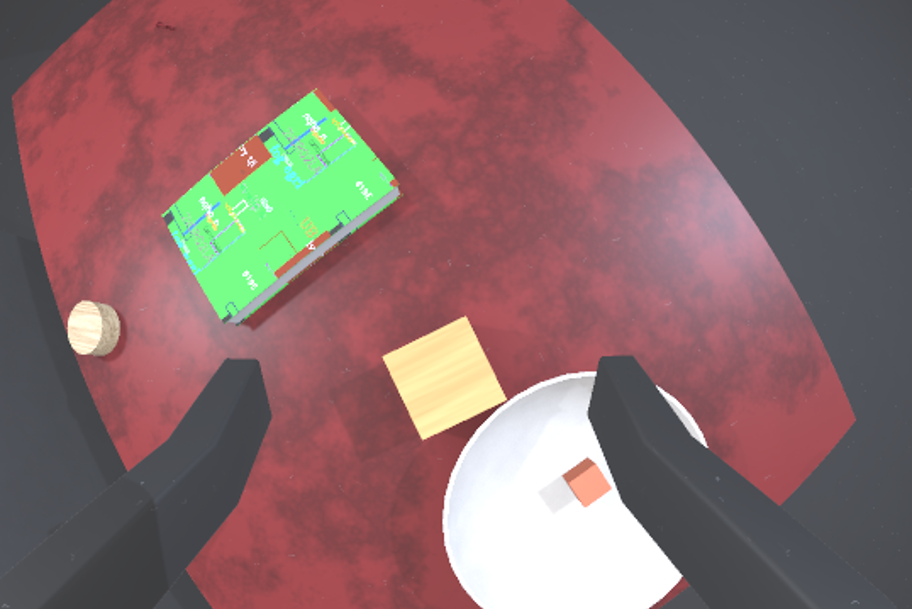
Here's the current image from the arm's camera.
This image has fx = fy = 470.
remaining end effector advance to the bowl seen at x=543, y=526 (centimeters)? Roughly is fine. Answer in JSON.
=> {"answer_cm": 13}
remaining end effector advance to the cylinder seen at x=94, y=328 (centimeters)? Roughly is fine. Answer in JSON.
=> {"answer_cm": 22}
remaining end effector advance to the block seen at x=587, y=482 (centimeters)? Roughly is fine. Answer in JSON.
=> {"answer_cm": 13}
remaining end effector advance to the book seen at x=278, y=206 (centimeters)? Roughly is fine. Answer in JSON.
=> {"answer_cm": 26}
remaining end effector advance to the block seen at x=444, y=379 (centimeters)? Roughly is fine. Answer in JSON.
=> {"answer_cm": 16}
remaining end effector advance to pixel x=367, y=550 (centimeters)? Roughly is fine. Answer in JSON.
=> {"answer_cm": 13}
